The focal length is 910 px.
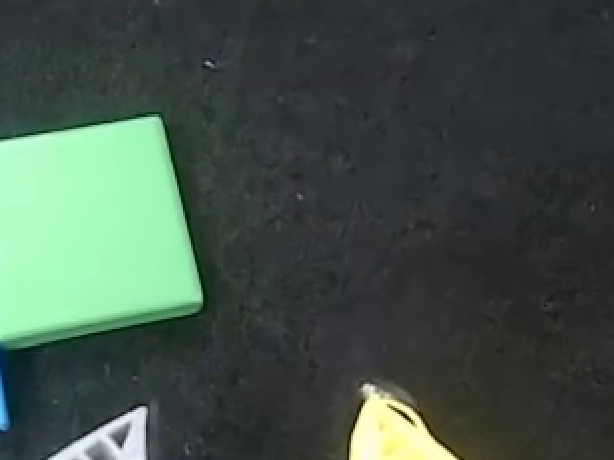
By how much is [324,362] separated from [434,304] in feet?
0.08

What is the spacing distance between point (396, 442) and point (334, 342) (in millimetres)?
36

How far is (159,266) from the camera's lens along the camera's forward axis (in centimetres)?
15.1

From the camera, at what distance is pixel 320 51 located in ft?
0.59

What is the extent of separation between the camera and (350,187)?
0.567 feet

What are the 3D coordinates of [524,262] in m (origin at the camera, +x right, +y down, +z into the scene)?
(0.040, 0.006, 0.176)

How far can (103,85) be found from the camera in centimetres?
16.8

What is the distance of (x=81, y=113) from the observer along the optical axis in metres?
0.17

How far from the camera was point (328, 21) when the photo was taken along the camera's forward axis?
0.598ft

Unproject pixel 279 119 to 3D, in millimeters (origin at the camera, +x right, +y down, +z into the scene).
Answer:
(-5, -21, 174)

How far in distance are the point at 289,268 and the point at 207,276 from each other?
0.01 meters

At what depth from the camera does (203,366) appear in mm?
157

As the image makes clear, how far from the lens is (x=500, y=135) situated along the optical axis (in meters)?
0.18

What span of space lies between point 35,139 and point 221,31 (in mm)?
44

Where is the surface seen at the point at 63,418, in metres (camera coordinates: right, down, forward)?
(-0.041, 0.032, 0.148)

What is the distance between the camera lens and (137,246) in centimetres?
15.1

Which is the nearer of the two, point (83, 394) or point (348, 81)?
point (83, 394)

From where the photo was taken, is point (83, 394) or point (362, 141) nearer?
point (83, 394)

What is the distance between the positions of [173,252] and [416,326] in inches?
1.84

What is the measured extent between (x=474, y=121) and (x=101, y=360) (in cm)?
8.5
